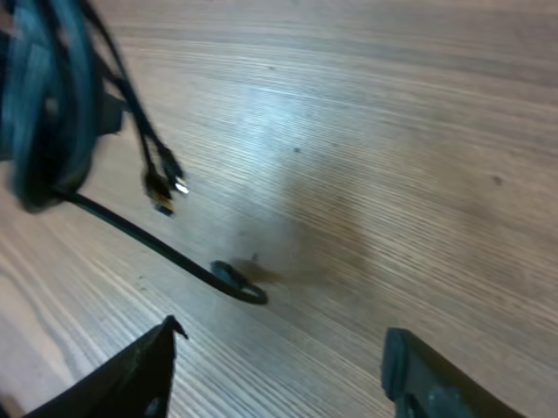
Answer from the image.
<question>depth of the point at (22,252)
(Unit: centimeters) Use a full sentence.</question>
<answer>The z-distance from the camera to the point at (22,252) is 50.1 cm.</answer>
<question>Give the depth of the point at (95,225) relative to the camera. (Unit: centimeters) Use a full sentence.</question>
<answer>The point at (95,225) lies at roughly 44.2 cm from the camera.</answer>
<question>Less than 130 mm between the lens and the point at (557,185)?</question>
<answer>nope</answer>
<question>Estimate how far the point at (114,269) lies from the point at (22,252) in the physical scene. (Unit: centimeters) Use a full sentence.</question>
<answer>The 3D distance between the point at (22,252) and the point at (114,269) comes to 18.3 cm.</answer>
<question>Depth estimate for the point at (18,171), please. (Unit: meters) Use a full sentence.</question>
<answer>Along the camera's viewing axis, the point at (18,171) is 0.155 m out.</answer>
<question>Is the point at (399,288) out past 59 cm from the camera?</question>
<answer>nope</answer>
